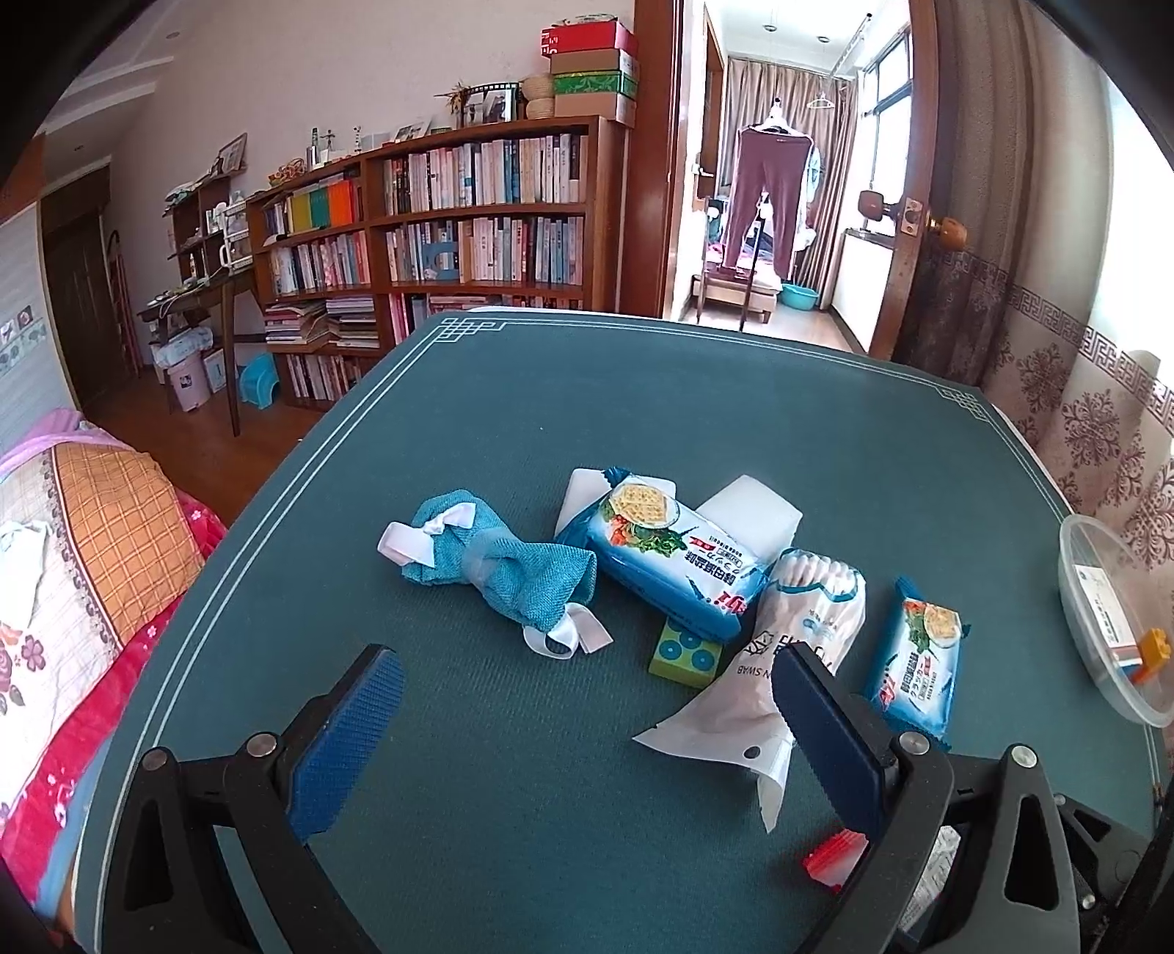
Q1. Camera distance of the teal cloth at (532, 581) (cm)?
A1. The teal cloth at (532, 581) sits 18.5 centimeters from the camera.

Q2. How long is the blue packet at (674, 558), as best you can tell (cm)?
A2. The overall length of the blue packet at (674, 558) works out to 8.4 centimeters.

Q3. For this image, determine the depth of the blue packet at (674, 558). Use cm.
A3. The image puts the blue packet at (674, 558) at a depth of 19.4 centimeters.

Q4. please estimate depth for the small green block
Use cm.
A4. From where the picture was taken, the small green block is about 19.0 centimeters away.

